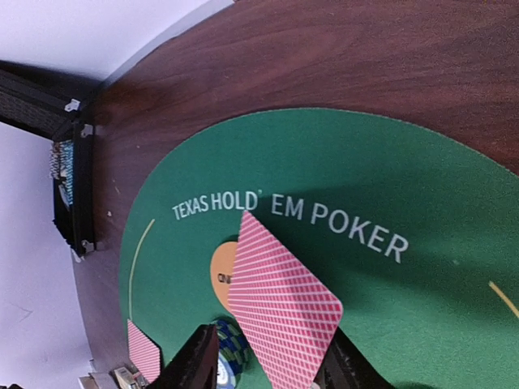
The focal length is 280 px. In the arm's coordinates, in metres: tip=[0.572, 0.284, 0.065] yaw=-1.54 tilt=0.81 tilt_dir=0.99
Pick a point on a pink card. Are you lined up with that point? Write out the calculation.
Pink card: at (287, 314)
Spot straight below the gripper: (284, 330)
Gap right in the picture ≈ -0.001 m
Gap up in the picture ≈ 0.006 m
Picture right, in the arm's axes = (cos(yaw), sin(yaw)) = (cos(-1.54), sin(-1.54)) = (0.031, -1.000)
Picture up, in the arm's axes = (-sin(yaw), cos(yaw)) = (1.000, 0.031)
Move = gap right × picture right + gap up × picture up = -0.001 × (0.031, -1.000) + 0.006 × (1.000, 0.031) = (0.006, 0.001) m
Target = tip + move = (0.572, 0.284) + (0.006, 0.001) = (0.578, 0.285) m
Length of the move = √(0.006² + 0.001²) = 0.006 m
Lined up (within 0.02 m)? 0.006 < 0.02, so yes
